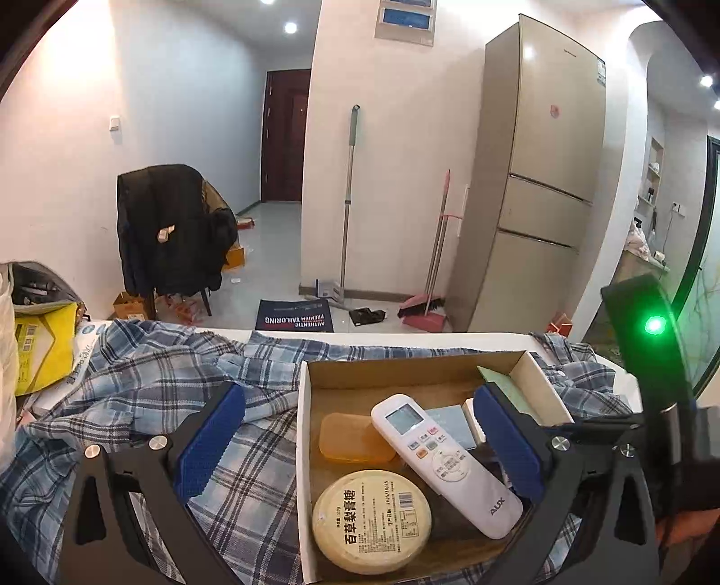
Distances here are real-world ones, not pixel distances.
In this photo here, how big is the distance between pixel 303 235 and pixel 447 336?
1.40 m

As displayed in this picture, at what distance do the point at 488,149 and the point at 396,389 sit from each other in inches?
52.88

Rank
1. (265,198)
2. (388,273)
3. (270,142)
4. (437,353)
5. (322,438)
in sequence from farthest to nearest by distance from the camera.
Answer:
(265,198)
(270,142)
(388,273)
(437,353)
(322,438)

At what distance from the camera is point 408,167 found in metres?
1.37

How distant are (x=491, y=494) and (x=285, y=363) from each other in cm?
22.9

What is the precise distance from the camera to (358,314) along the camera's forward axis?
1.64 metres

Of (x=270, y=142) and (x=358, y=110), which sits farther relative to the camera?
(x=270, y=142)

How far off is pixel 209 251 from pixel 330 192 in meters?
0.73

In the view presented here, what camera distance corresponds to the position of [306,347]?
1.013 ft

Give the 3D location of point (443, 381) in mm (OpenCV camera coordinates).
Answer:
(88, 81, 271)

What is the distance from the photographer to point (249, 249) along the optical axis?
93.89 inches

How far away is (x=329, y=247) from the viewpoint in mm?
1634

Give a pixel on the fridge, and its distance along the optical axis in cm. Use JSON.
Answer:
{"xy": [540, 180], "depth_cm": 91.3}

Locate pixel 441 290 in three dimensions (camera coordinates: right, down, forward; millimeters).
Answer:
(528, -89, 1736)

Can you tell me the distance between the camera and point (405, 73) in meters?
1.08

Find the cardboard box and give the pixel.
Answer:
(311,455)

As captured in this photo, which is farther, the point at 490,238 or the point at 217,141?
the point at 217,141

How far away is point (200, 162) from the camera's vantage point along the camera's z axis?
2135mm

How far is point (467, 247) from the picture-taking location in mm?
1416
